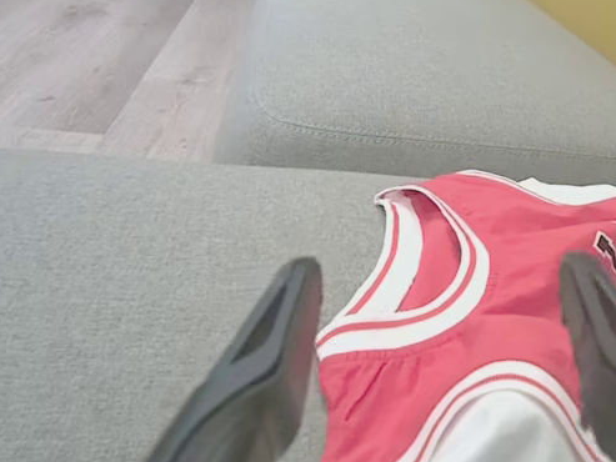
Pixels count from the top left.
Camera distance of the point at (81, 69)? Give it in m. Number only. 1.531
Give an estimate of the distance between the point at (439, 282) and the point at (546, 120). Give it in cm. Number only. 39.8
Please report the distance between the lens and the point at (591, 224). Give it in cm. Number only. 32.9
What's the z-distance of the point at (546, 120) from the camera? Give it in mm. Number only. 615
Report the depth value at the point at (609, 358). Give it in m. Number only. 0.073
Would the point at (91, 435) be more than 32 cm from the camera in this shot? No
